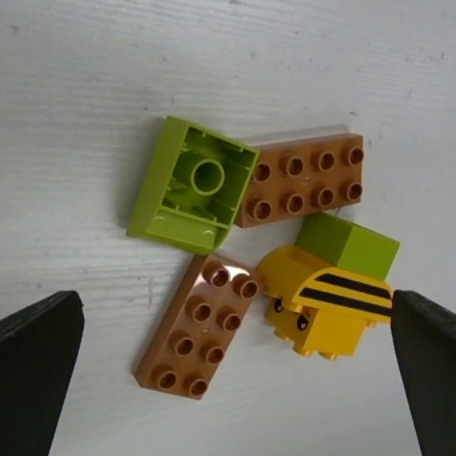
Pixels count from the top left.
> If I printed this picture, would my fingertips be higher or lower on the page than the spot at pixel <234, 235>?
lower
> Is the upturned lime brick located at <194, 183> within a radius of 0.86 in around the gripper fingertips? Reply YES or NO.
NO
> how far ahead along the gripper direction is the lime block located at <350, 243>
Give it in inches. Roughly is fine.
2
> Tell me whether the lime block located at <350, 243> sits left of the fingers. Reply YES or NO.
NO
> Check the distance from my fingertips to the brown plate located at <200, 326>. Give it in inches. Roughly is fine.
3
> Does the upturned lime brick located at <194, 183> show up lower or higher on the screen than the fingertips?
higher
